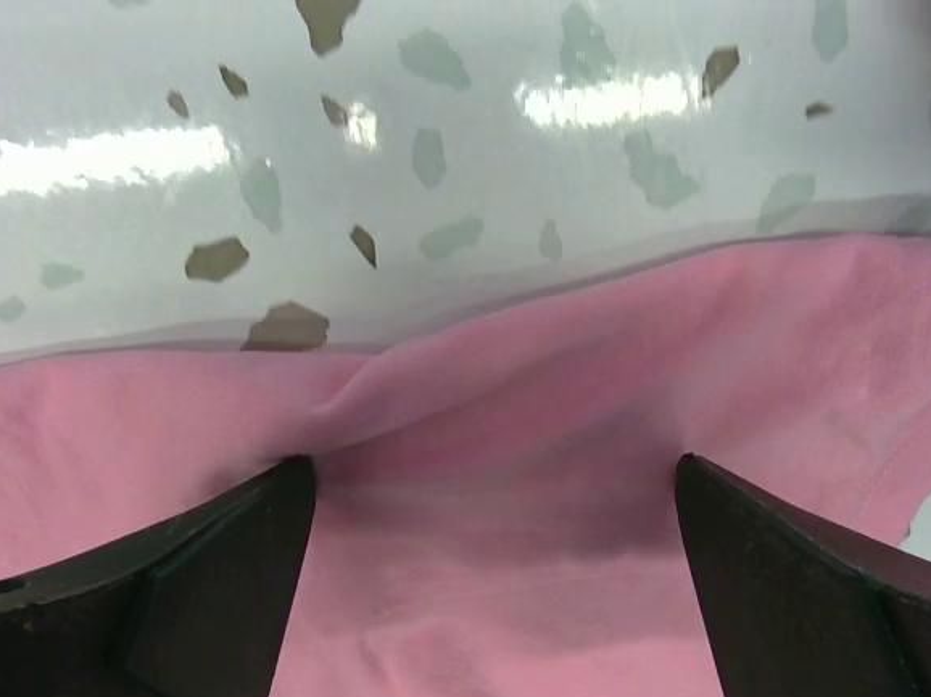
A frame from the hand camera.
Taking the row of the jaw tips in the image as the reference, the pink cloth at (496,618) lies below it.
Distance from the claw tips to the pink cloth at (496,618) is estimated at 4.2 cm.
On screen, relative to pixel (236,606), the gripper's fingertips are higher.
